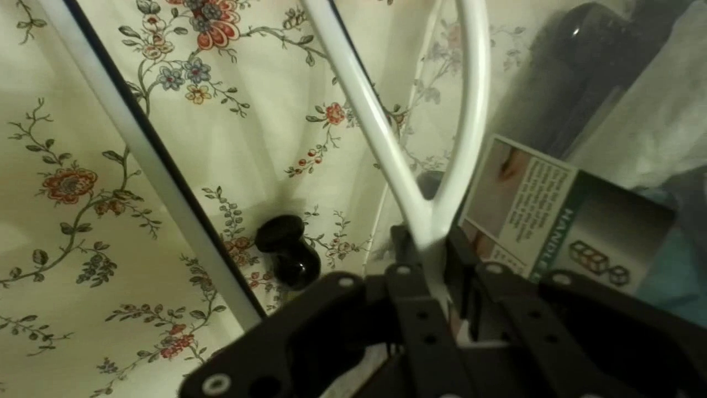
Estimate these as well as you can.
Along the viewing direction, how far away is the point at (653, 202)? Approximately 15.4cm.
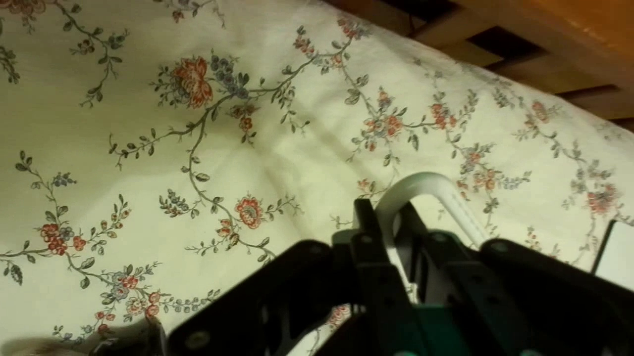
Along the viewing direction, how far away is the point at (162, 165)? Approximately 27.7cm.
